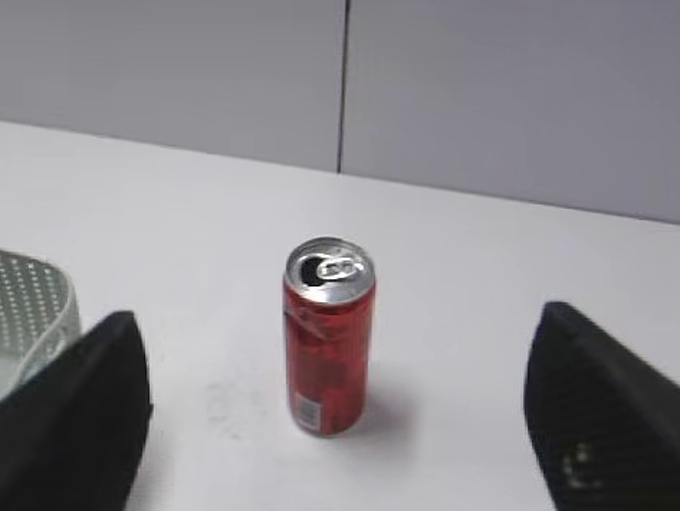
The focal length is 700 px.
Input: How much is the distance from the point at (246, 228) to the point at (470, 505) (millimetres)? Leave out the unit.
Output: 299
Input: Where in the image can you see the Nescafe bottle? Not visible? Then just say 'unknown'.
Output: unknown
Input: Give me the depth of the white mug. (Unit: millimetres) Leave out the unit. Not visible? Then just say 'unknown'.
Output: unknown
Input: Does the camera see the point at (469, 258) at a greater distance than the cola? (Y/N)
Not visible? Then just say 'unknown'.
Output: Y
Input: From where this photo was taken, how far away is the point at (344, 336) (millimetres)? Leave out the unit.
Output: 408
